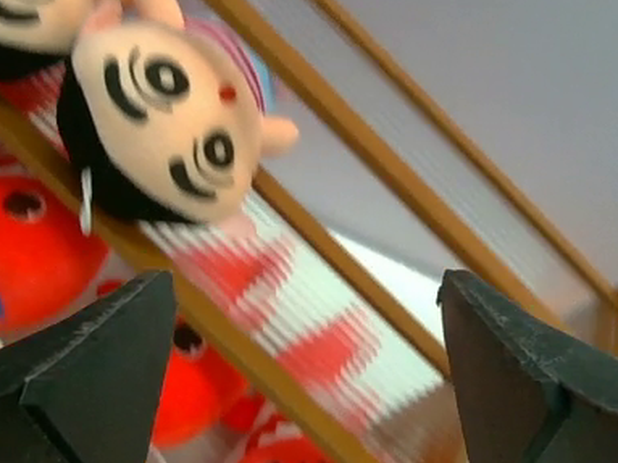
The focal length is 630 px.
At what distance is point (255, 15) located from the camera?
318mm

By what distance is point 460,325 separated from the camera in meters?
0.13

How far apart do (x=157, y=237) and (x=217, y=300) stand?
0.05 meters

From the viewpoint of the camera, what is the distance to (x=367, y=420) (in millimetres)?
409

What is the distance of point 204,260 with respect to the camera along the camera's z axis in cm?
40.7

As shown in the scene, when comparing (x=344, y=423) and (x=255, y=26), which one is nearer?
(x=255, y=26)

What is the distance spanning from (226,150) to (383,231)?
17.50 inches

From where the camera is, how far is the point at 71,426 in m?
0.09

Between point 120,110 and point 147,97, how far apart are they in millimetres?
15

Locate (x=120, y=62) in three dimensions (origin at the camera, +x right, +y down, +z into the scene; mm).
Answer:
(-92, -82, 307)

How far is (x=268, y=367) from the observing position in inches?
14.76

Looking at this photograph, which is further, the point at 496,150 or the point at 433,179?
the point at 496,150

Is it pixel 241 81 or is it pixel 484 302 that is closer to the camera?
pixel 484 302

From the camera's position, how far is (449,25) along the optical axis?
1.788 feet

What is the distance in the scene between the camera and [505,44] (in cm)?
56.0

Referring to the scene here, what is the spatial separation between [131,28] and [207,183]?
0.09m

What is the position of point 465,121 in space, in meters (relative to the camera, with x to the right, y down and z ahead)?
(0.158, -0.111, 0.629)

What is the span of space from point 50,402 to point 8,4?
0.30 m

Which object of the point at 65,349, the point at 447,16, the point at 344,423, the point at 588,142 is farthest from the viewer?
the point at 588,142

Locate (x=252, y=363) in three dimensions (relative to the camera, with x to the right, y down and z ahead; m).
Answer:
(-0.032, 0.076, 0.370)

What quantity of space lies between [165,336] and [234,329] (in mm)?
237

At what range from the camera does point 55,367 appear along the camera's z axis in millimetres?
90

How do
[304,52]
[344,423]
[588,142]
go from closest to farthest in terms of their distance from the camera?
[304,52] < [344,423] < [588,142]
